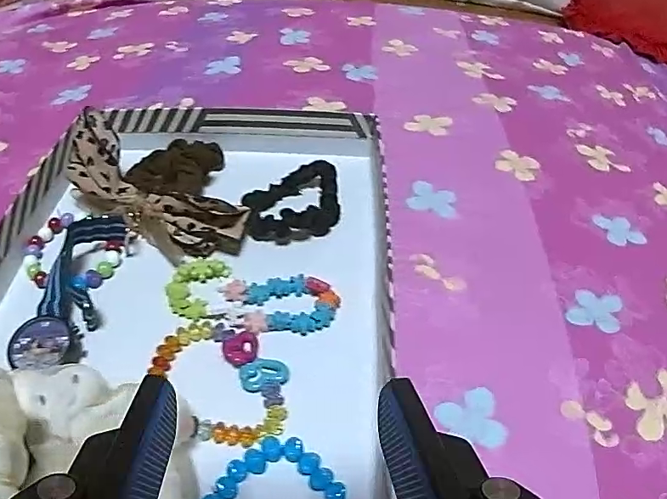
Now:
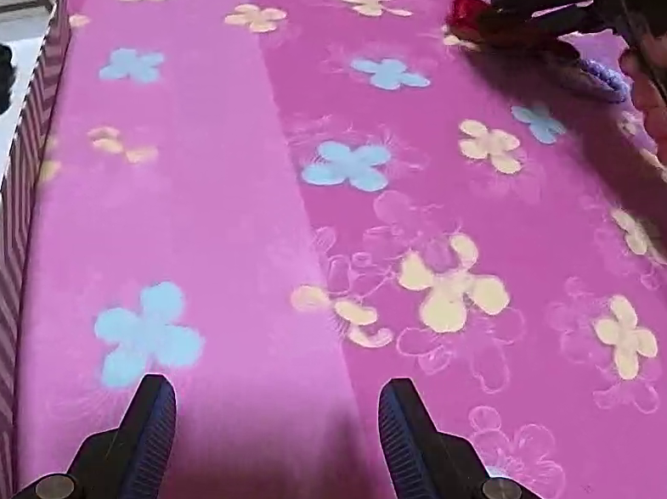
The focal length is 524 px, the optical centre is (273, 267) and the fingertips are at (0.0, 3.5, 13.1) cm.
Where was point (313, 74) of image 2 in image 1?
[567, 226]
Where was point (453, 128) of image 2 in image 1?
[663, 284]
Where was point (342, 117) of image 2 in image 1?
[590, 269]
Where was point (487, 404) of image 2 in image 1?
out of view
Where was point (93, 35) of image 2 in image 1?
[393, 162]
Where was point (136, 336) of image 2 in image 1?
[463, 423]
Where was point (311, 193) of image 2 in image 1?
[572, 331]
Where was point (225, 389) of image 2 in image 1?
[519, 468]
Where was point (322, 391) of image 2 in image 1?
[578, 476]
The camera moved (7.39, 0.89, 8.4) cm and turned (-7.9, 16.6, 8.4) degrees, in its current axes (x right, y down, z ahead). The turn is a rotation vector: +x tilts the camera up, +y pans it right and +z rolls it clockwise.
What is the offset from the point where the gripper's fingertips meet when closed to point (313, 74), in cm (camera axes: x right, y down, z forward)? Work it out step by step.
In image 1: (567, 226)
Lens distortion: too large to triangulate
Depth: about 27.7 cm
Right of the camera: about 2.2 cm
Down from the camera: about -10.7 cm
Offset = (right, down, depth) - fingertips = (2.2, -10.7, 27.7) - (0.0, 3.5, 13.1) = (2.2, -14.2, 14.6) cm
Would the fingertips close on that exact spot? no
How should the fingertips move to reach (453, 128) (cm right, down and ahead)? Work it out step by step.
In image 1: (663, 284)
Lens distortion: significant, but it mostly cancels in the depth
With the camera's turn undone = (663, 284) rotated by (7.9, -16.6, -8.4) degrees = (461, 175)
Disparity in y = 175 - 128 = 47 px
Pixels from centre = 175 - 267 = -92 px
Depth = (focal length * move down - pixels from centre * move ahead) / disparity = (524 * 0.89 - (-92) * 8.4) / 47 = (466.36 - (-772.8)) / 47 = 1239.16 / 47 = 26.4 cm
Right of the camera: about 9.7 cm
Down from the camera: about -7.5 cm
Offset = (right, down, depth) - fingertips = (9.7, -7.5, 26.4) - (0.0, 3.5, 13.1) = (9.7, -11.0, 13.3) cm
Would the fingertips close on that exact spot? no
